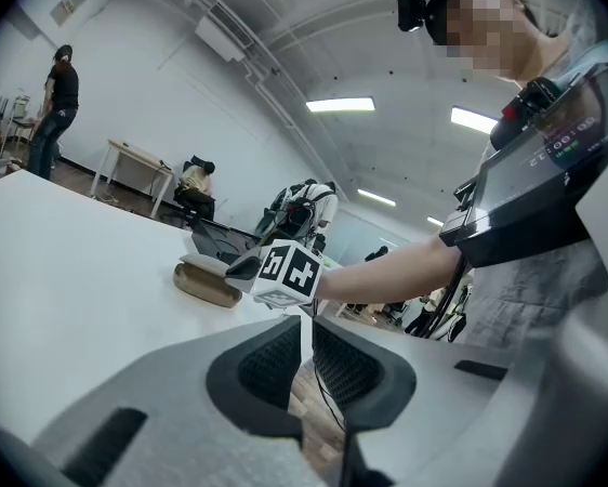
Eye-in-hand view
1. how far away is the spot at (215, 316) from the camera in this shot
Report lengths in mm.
Its depth is about 299 millimetres.
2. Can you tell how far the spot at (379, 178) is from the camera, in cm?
463.6 centimetres or so.
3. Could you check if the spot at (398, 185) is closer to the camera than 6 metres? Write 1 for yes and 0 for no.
1
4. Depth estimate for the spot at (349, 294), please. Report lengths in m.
Approximately 0.264 metres.
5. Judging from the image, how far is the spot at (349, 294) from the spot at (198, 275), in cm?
I get 30.6 centimetres.
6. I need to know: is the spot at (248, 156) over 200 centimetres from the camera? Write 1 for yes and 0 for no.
1
